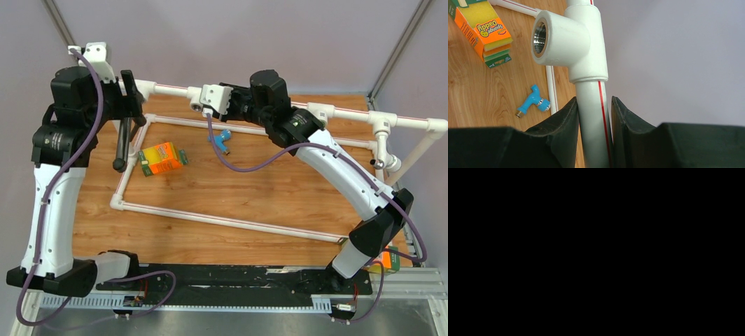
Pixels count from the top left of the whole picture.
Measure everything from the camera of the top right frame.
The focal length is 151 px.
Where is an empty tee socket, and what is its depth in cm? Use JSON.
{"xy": [540, 37], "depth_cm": 11.0}
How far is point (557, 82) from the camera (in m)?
0.557
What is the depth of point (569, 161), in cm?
9.6
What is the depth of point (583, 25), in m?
0.114
